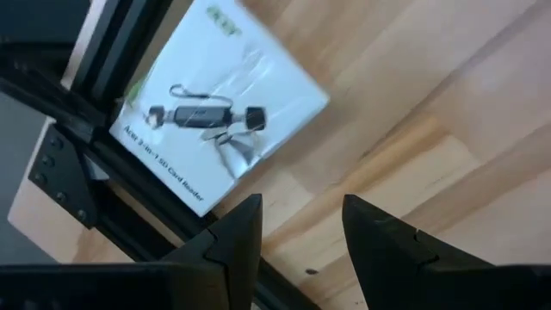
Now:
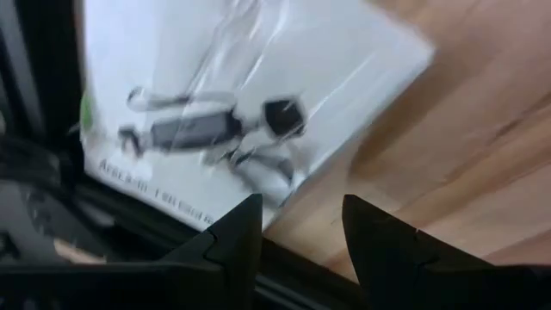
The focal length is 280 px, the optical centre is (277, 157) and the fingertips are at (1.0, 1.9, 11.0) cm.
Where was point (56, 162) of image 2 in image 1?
[96, 120]
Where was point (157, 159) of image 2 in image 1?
[169, 131]
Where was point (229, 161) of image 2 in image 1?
[216, 140]
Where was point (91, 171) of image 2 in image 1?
[115, 132]
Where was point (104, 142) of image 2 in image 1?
[135, 114]
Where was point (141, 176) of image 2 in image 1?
[151, 142]
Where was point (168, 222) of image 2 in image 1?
[153, 181]
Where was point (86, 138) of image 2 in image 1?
[124, 108]
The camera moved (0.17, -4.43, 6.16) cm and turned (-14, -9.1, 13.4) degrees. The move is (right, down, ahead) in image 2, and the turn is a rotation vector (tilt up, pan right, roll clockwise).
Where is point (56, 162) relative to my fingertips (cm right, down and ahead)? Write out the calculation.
Match in image 1: (96, 120)
Lens distortion: small
Corrected for the turn = (96, 120) rotated by (14, 9.1, -13.4) degrees = (136, 91)
Disparity in x = 136 - 56 = 80 px
Pixels from centre = 136 - 277 = -141 px
Depth = (focal length * move right - pixels from centre * move ahead) / disparity = (280 * 0.17 - (-141) * 6.16) / 80 = (47.6 - (-868.56)) / 80 = 916.16 / 80 = 11.5 cm
Right of the camera = (x - centre x) * depth / focal length = (56 - 277) * 11.5 / 280 = -9.1 cm
Down from the camera = (y - centre y) * depth / focal length = (162 - 157) * 11.5 / 280 = 0.2 cm
Offset = (right, down, depth) - fingertips = (-9.1, 0.2, 11.5) - (1.0, 1.9, 11.0) = (-10.1, -1.7, 0.5) cm
Between the fingers? no
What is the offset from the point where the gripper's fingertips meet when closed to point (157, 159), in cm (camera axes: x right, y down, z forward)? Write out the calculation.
Match in image 1: (169, 131)
Lens distortion: small
Corrected for the turn = (169, 131) rotated by (14, 9.1, -13.4) degrees = (203, 84)
Disparity in y = 84 - 159 = -75 px
Pixels from centre = 84 - 157 = -73 px
Depth = (focal length * move down - pixels from centre * move ahead) / disparity = (280 * (-4.43) - (-73) * 6.16) / (-75) = (-1240.4 - (-449.68)) / (-75) = -790.72 / (-75) = 10.5 cm
Right of the camera = (x - centre x) * depth / focal length = (157 - 277) * 10.5 / 280 = -4.5 cm
Down from the camera = (y - centre y) * depth / focal length = (159 - 157) * 10.5 / 280 = 0.1 cm
Offset = (right, down, depth) - fingertips = (-4.5, 0.1, 10.5) - (1.0, 1.9, 11.0) = (-5.5, -1.8, -0.5) cm
Between the fingers? no
